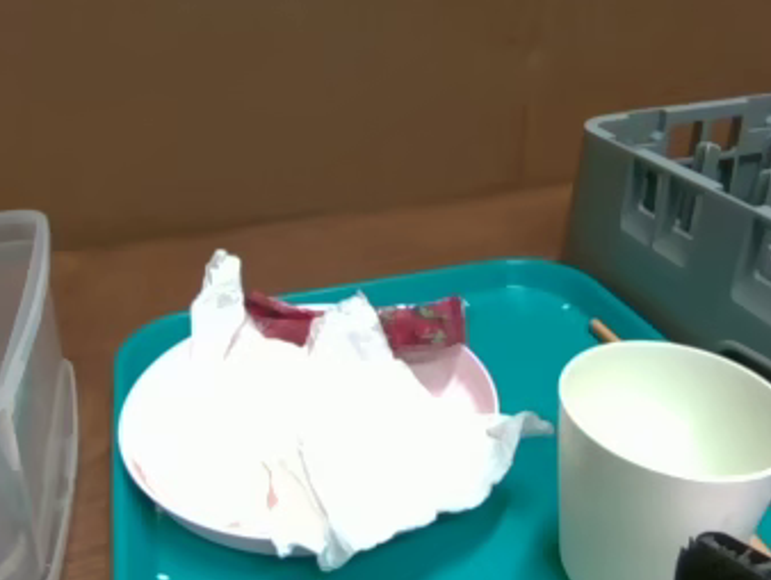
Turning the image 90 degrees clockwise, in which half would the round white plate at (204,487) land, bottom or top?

top

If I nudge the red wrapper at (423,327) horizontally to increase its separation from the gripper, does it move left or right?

right

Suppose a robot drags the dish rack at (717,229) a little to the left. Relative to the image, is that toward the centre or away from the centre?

toward the centre

